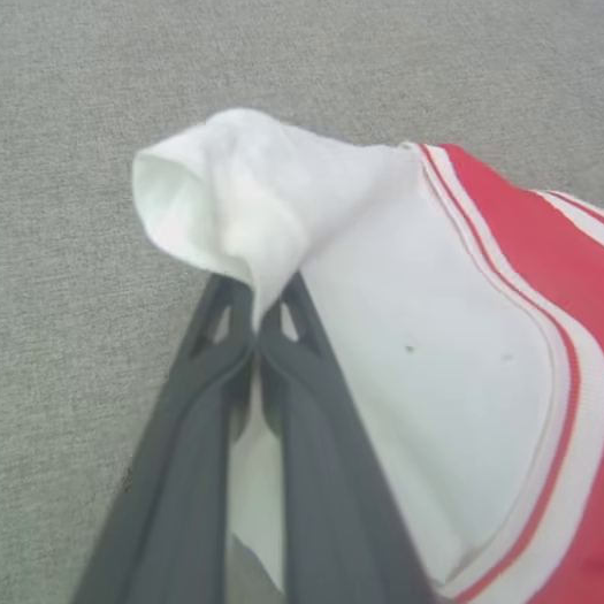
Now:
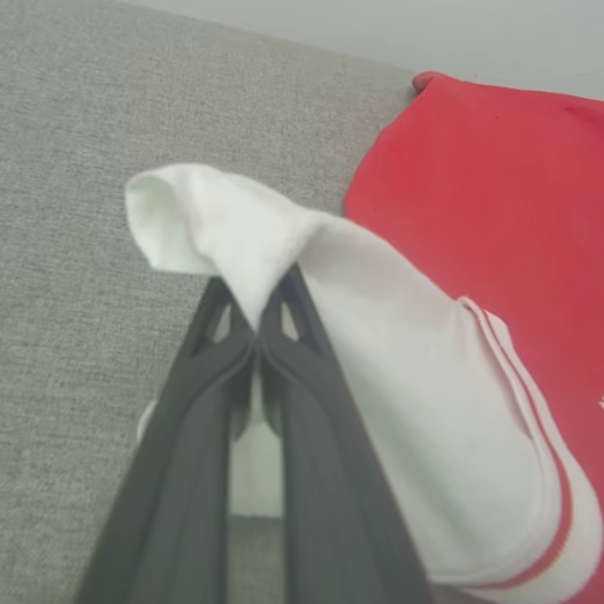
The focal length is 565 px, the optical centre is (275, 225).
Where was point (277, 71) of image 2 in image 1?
[100, 34]
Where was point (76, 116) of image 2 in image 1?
out of view
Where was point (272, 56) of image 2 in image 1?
[92, 9]
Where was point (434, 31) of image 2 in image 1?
out of view
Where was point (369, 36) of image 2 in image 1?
out of view
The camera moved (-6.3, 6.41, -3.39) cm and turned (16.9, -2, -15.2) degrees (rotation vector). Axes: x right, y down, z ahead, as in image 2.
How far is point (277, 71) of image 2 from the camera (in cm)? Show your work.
In image 1: (100, 34)
Lens distortion: small
With the camera's turn undone = (100, 34) rotated by (-16.9, 2, 15.2) degrees = (162, 173)
Parallax in x = 162 - 277 = -115 px
Pixels from centre = 162 - 275 = -113 px
Depth = (focal length * move right - pixels from centre * move ahead) / parallax = (565 * (-6.3) - (-113) * (-3.39)) / (-115) = (-3559.5 - 383.07) / (-115) = -3942.57 / (-115) = 34.3 cm
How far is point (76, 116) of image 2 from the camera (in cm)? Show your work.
In image 1: out of view, so can't triangulate
Depth: about 25.2 cm
